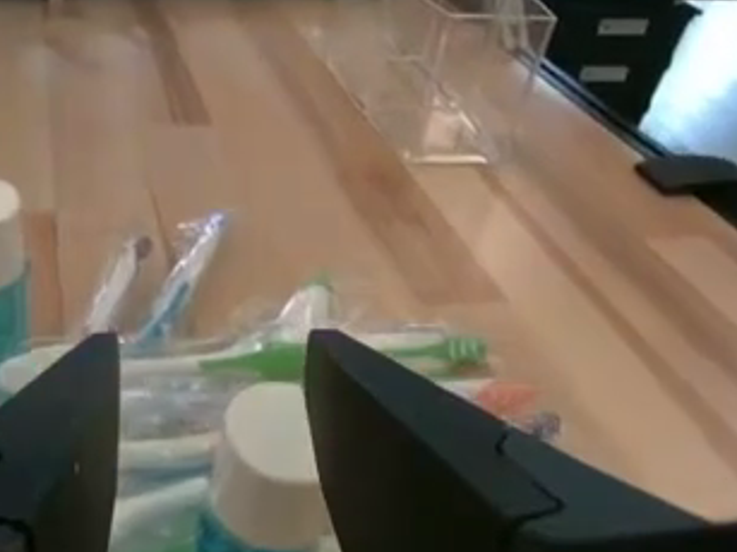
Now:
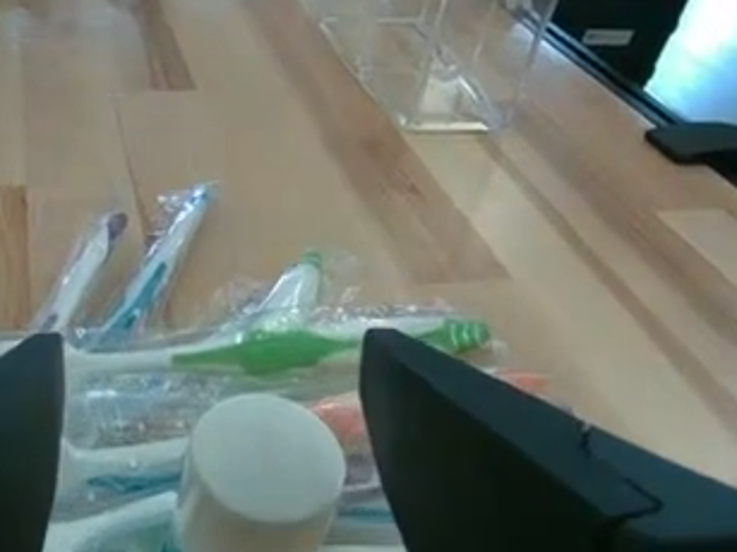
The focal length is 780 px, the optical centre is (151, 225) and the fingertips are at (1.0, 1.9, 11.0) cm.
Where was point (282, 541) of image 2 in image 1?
[301, 501]
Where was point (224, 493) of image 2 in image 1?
[255, 461]
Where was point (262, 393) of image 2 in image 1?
[286, 385]
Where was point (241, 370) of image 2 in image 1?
[260, 376]
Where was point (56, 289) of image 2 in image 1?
[90, 303]
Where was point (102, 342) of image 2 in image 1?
[134, 349]
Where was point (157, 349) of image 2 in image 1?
[184, 356]
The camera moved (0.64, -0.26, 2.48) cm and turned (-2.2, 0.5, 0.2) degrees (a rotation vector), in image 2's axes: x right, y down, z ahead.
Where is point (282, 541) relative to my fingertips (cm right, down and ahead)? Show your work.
Same point in image 1: (301, 501)
Lens distortion: small
Without the rotation = (301, 501) rotated by (2.2, -0.5, -0.2) degrees = (293, 467)
Disparity in y = 467 - 541 = -74 px
Pixels from centre = 467 - 225 = 242 px
Depth = (focal length * move down - pixels from centre * move ahead) / disparity = (780 * (-0.26) - 242 * 2.48) / (-74) = (-202.8 - 600.16) / (-74) = -802.96 / (-74) = 10.9 cm
Right of the camera = (x - centre x) * depth / focal length = (282 - 151) * 10.9 / 780 = 1.8 cm
Down from the camera = (y - centre y) * depth / focal length = (541 - 225) * 10.9 / 780 = 4.4 cm
From the fingertips = (right, down, depth) - fingertips = (1.8, 4.4, 10.9) - (1.0, 1.9, 11.0) = (0.8, 2.5, -0.1) cm
If I closed now, would that point be between the fingertips? no
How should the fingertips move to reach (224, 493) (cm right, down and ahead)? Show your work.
Same point in image 1: (255, 461)
Lens distortion: small
Without the rotation = (255, 461) rotated by (2.2, -0.5, -0.2) degrees = (248, 428)
Disparity in y = 428 - 493 = -65 px
Pixels from centre = 428 - 225 = 203 px
Depth = (focal length * move down - pixels from centre * move ahead) / disparity = (780 * (-0.26) - 203 * 2.48) / (-65) = (-202.8 - 503.44) / (-65) = -706.24 / (-65) = 10.9 cm
Right of the camera = (x - centre x) * depth / focal length = (224 - 151) * 10.9 / 780 = 1.0 cm
Down from the camera = (y - centre y) * depth / focal length = (493 - 225) * 10.9 / 780 = 3.7 cm
From the fingertips = (right, down, depth) - fingertips = (1.0, 3.7, 10.9) - (1.0, 1.9, 11.0) = (0.0, 1.8, -0.1) cm
If I closed now, would that point be between the fingertips? maybe
